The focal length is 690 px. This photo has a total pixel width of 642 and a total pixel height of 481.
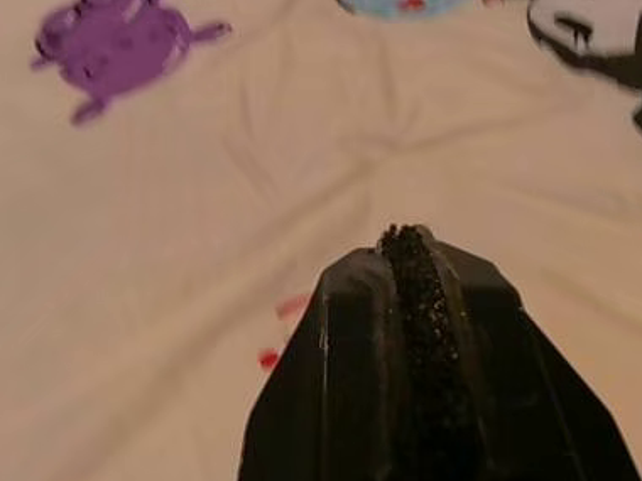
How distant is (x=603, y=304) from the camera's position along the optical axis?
0.231 meters

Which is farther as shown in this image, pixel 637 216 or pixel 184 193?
pixel 184 193

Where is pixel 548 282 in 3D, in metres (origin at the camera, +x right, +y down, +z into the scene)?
(0.079, 0.015, 0.240)

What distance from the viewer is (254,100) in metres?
0.331

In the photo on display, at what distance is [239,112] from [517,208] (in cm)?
14.0

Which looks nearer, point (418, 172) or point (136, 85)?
point (418, 172)

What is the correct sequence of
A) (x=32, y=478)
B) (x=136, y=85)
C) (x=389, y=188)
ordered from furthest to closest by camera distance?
(x=136, y=85) → (x=389, y=188) → (x=32, y=478)

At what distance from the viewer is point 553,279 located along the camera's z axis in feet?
0.789

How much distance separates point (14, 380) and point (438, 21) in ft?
0.817

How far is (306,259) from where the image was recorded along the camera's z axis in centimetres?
26.8

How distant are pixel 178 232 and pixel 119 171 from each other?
0.053 metres

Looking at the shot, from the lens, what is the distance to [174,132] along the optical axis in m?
0.328

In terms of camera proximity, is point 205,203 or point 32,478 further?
point 205,203

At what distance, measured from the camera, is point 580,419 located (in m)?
0.068

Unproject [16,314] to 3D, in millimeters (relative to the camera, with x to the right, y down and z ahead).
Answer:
(-120, 29, 275)

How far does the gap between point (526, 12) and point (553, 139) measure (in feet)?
0.278

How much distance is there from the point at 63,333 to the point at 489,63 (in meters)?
0.216

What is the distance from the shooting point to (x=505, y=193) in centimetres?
26.8

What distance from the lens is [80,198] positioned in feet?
1.023

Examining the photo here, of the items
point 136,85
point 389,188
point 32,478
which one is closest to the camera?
point 32,478

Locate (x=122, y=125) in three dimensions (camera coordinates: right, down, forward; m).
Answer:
(-0.097, -0.056, 0.337)

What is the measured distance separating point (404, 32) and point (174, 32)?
0.127 meters

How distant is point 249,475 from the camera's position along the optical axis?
0.067 metres
